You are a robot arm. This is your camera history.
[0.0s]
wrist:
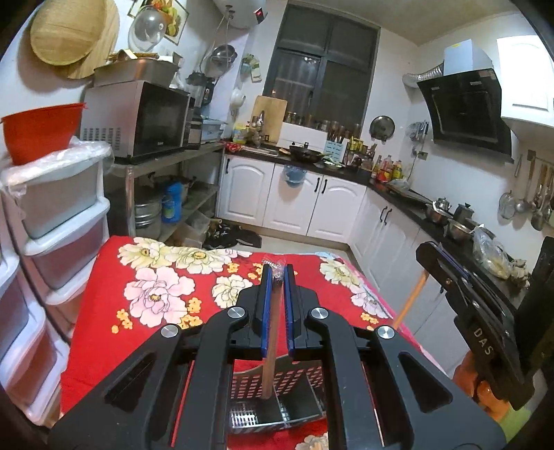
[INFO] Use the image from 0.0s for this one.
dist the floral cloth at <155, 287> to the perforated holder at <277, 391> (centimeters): 33.3
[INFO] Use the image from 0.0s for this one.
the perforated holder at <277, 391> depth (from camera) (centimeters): 24.9
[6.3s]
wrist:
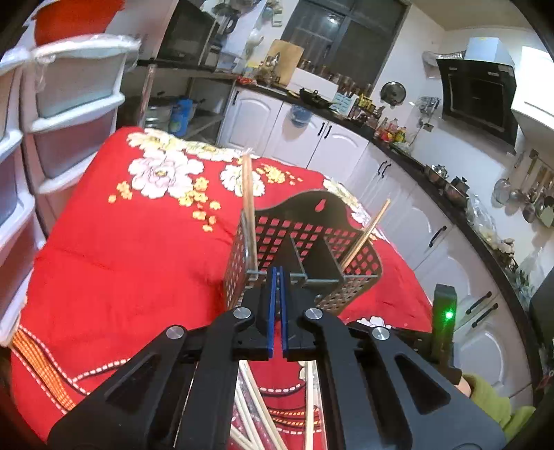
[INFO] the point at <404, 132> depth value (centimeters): 184.0
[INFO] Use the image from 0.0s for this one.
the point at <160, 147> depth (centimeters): 73.0
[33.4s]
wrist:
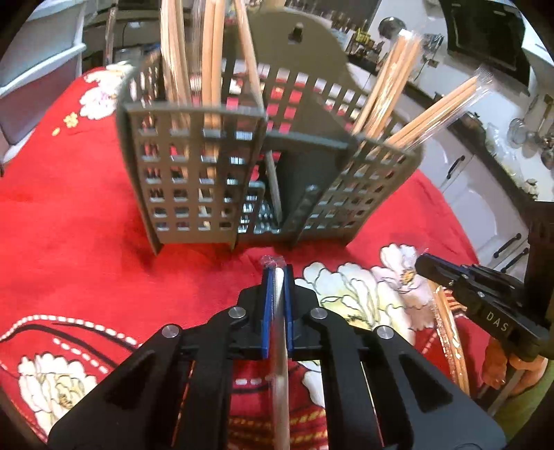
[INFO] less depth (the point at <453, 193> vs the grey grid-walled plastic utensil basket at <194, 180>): grey grid-walled plastic utensil basket at <194, 180>
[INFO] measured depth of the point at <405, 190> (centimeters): 29.2
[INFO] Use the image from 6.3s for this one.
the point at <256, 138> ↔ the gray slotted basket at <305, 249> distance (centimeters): 164.7
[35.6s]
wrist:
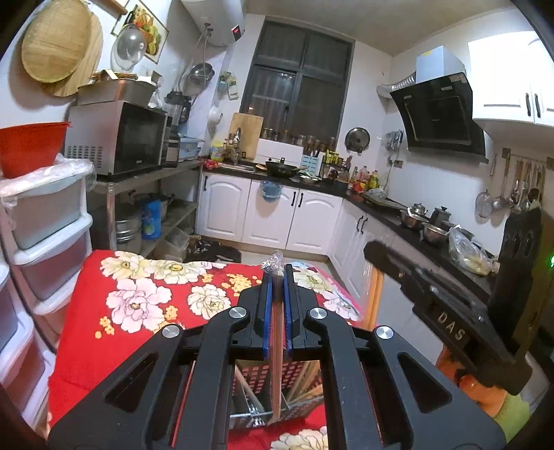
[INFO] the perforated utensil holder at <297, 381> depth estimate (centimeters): 25.4
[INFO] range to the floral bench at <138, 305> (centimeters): 38.7
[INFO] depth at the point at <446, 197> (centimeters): 120.3
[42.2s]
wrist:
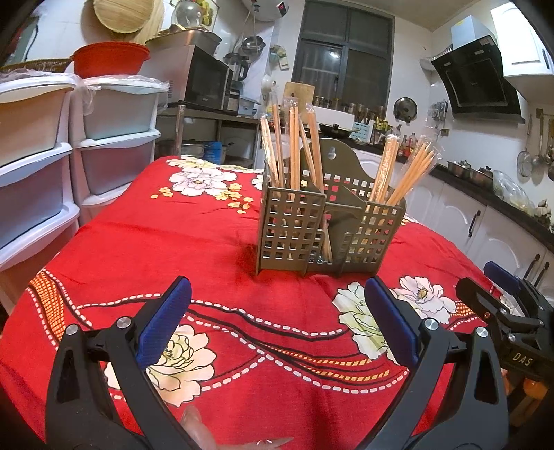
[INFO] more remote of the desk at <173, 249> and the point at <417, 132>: point at <417, 132>
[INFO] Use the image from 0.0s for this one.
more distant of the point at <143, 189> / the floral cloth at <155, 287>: point at <143, 189>
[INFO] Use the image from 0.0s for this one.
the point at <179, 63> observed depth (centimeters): 107.5
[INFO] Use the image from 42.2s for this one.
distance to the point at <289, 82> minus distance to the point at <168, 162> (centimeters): 147.3
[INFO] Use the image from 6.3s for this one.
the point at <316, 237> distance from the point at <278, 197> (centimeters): 23.1
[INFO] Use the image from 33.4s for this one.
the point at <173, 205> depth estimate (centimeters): 11.2
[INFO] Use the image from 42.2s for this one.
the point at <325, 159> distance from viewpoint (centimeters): 27.3
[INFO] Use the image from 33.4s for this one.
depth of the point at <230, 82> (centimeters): 12.3
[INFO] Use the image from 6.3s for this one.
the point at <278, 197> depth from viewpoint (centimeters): 48.8
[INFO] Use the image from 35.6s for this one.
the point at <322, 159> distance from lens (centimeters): 225.1
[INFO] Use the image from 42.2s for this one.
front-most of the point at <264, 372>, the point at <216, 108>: point at <264, 372>
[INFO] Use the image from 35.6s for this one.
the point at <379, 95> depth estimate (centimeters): 204.5
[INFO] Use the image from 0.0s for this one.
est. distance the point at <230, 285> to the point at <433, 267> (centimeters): 43.7
